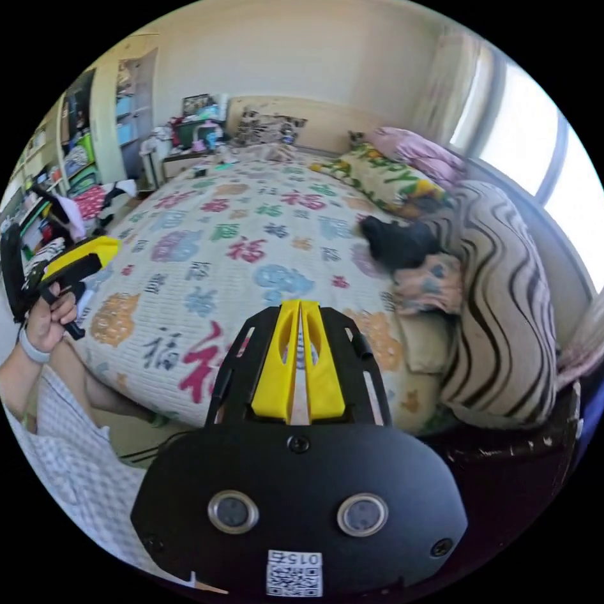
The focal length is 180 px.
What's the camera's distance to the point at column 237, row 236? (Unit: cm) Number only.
55.1
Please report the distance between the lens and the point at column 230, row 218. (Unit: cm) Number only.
61.2
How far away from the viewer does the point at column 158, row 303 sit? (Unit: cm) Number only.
37.7
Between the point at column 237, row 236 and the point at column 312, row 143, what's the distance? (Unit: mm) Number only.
1752
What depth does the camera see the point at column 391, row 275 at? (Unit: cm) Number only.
57.1
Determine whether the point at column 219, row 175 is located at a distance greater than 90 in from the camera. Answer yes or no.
no
